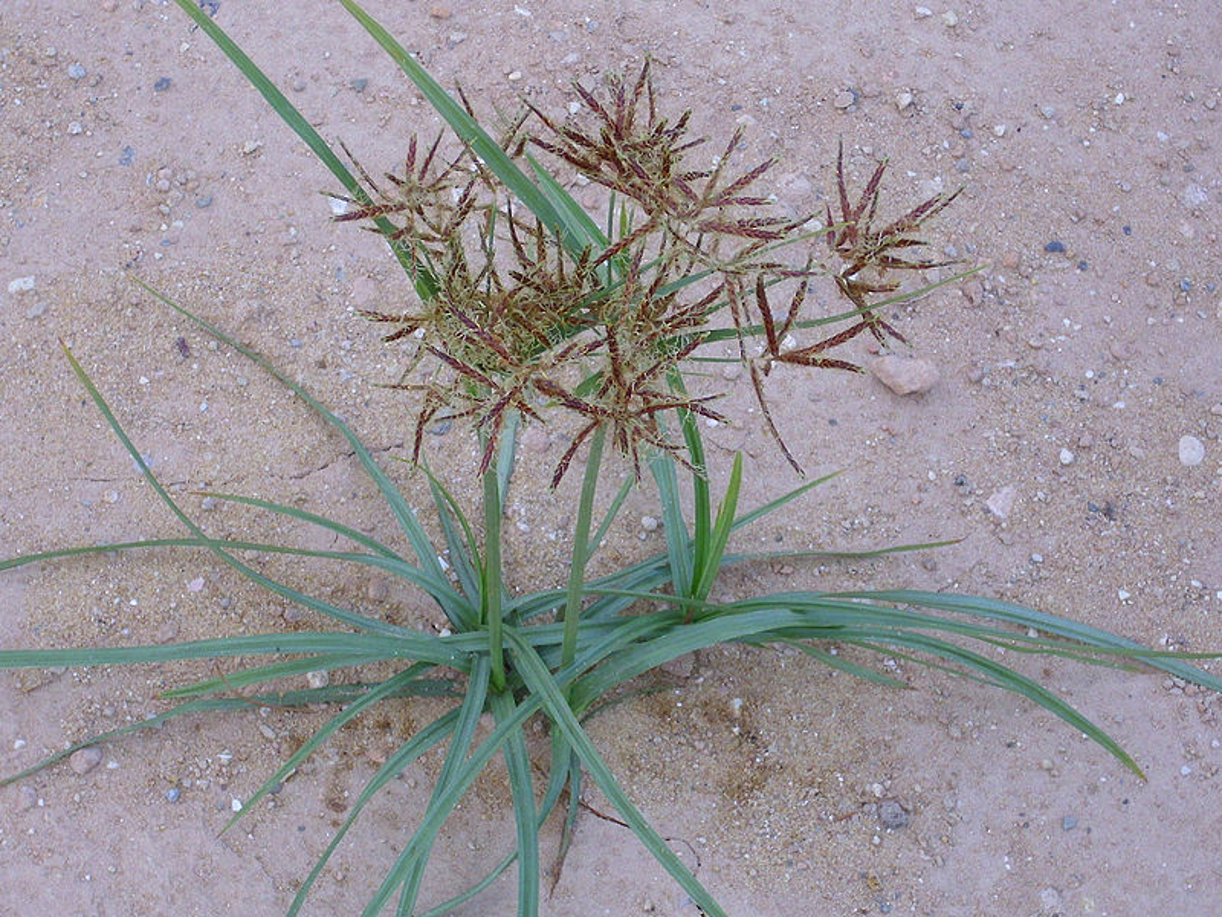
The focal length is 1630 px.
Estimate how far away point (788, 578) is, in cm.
54.4
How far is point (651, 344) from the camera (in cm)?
33.9
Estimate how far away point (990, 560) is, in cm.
55.2
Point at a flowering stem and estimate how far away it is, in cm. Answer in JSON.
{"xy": [579, 547], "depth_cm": 41.2}
